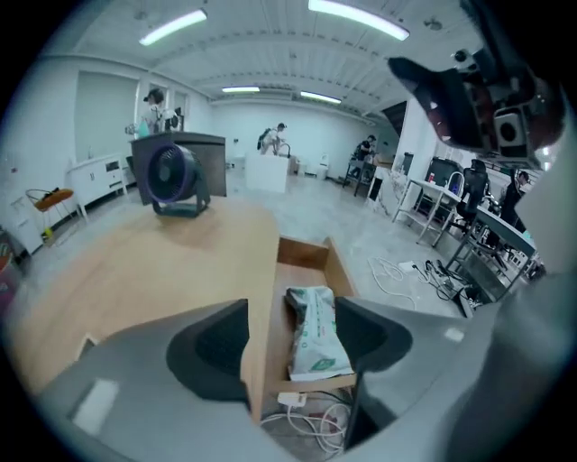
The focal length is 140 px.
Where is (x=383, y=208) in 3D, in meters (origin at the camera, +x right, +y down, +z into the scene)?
(1.720, -0.443, 2.208)

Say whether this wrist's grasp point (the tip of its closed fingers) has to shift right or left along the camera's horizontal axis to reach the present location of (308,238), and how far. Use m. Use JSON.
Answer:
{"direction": "right", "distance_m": 0.154}

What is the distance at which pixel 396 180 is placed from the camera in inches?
76.88

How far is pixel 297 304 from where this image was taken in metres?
0.246

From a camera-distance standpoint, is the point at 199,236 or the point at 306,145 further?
the point at 306,145

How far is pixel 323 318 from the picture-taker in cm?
23.9

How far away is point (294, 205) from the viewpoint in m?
1.849

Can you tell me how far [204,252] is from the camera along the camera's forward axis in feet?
0.732

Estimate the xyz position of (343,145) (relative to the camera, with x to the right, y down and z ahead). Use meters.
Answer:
(1.906, -3.099, 4.176)

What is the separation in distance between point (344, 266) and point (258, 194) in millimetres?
1945

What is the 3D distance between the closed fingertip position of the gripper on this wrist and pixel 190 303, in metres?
0.144

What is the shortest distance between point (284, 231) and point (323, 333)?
3.384 feet

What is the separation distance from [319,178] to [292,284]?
4976 millimetres

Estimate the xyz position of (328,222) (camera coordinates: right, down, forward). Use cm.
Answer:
(44.3, -12.0, 153.7)

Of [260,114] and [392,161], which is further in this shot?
[260,114]

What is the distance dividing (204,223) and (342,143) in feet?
17.626

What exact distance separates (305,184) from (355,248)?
2481 mm

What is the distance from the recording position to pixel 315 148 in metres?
4.303

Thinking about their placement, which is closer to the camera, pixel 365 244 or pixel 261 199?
pixel 365 244

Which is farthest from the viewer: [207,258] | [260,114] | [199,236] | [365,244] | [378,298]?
[260,114]

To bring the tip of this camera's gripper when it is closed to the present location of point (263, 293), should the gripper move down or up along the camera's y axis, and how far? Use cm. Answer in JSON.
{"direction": "down", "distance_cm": 3.1}

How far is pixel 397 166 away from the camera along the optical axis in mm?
2387

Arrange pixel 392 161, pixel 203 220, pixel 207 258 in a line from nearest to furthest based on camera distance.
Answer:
pixel 207 258 < pixel 203 220 < pixel 392 161

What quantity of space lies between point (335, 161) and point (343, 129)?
1.189 m

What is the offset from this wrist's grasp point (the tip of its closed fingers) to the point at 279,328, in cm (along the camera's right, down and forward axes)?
(-3.0, 13.5, 12.7)

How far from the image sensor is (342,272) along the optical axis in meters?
0.321

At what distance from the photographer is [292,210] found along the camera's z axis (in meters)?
1.666
